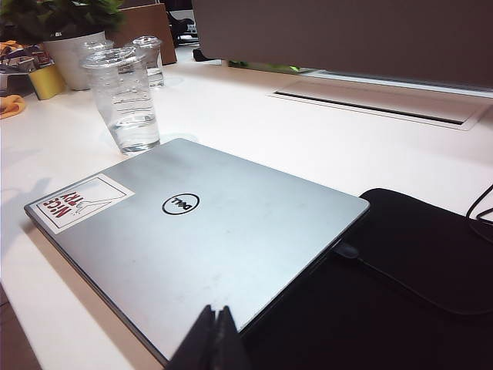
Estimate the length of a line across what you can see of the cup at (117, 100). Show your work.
Physical span ~ 7.9 cm
Opposite edges: (97, 106), (149, 93)
Span in pixels = sqrt((149 - 97)**2 + (106 - 93)**2) = 54 px
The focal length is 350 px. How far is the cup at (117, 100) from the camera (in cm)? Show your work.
Distance = focal length * physical span / span in pixels = 350 * 7.9 / 54 = 51.2 cm
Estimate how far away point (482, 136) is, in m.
0.472
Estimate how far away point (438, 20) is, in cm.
58.7
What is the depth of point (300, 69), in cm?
86.9
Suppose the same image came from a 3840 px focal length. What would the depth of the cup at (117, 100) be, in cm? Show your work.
Distance = focal length * physical span / span in pixels = 3840 * 7.9 / 54 = 561.8 cm
